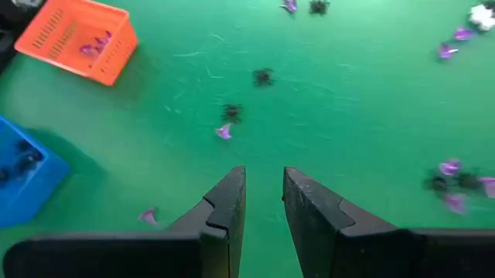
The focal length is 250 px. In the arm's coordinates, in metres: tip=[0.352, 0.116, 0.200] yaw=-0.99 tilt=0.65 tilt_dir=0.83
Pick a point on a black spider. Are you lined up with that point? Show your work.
Black spider: pixel (261, 74)
Where the gripper would land if it went straight down: (286, 196)
Offset right in the picture ≈ -0.030 m
Offset up in the picture ≈ 0.171 m
Picture right, in the arm's axes = (cos(yaw), sin(yaw)) = (cos(-0.99), sin(-0.99)) = (0.549, -0.836)
Picture up, in the arm's axes = (-sin(yaw), cos(yaw)) = (0.836, 0.549)
Move = offset right × picture right + offset up × picture up = -0.030 × (0.549, -0.836) + 0.171 × (0.836, 0.549) = (0.126, 0.119) m
Goal = tip + move = (0.352, 0.116) + (0.126, 0.119) = (0.478, 0.235) m
Distance to move = √(0.126² + 0.119²) = 0.173 m
Lined up (within 0.02 m)? 0.173 ≥ 0.02, so no
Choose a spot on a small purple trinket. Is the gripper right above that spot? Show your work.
Small purple trinket: pixel (465, 33)
Where the gripper would land if it went straight down: (286, 196)
Offset right in the picture ≈ 0.243 m
Offset up in the picture ≈ 0.211 m
Picture right, in the arm's axes = (cos(yaw), sin(yaw)) = (cos(-0.99), sin(-0.99)) = (0.549, -0.836)
Picture up, in the arm's axes = (-sin(yaw), cos(yaw)) = (0.836, 0.549)
Move = offset right × picture right + offset up × picture up = 0.243 × (0.549, -0.836) + 0.211 × (0.836, 0.549) = (0.310, -0.087) m
Goal = tip + move = (0.352, 0.116) + (0.310, -0.087) = (0.662, 0.029) m
Distance to move = √(0.310² + (-0.087)²) = 0.322 m
Lined up (within 0.02 m)? 0.322 ≥ 0.02, so no
